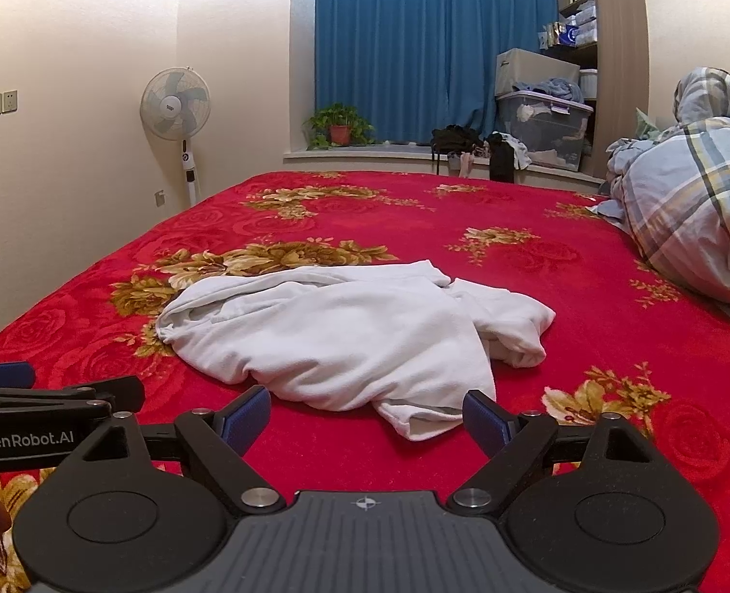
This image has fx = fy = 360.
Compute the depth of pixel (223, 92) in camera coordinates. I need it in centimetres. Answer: 184.0
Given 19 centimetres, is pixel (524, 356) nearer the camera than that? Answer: no
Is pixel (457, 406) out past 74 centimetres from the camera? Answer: no
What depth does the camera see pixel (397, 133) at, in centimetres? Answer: 249.5
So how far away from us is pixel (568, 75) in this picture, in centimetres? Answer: 178.8
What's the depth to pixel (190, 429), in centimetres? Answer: 7.9
